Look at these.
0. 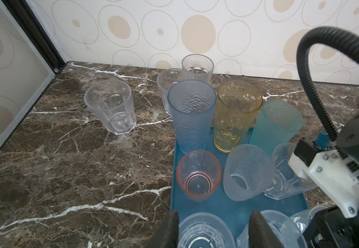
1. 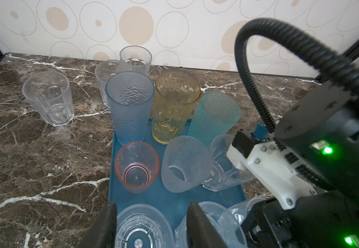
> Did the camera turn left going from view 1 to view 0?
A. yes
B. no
A. yes
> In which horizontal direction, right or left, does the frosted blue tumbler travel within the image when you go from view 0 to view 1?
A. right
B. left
B. left
